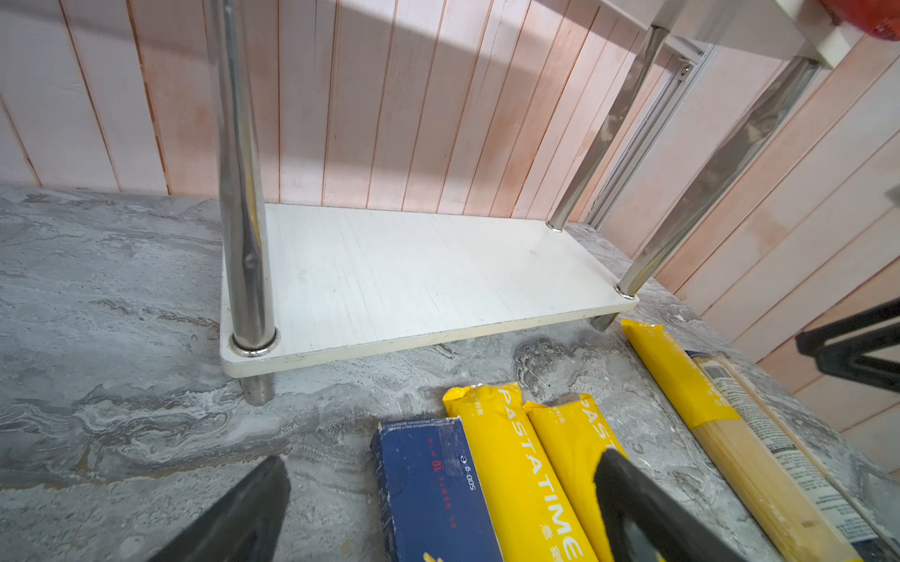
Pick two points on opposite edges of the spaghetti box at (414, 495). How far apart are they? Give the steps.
Physical size ~ 7.0 cm
Endpoints: (379, 500), (480, 487)
Size in the image = sqrt((480 - 379)**2 + (500 - 487)**2) = 102 px
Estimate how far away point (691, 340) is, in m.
0.56
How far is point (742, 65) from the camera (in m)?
0.59
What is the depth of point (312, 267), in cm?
29.5
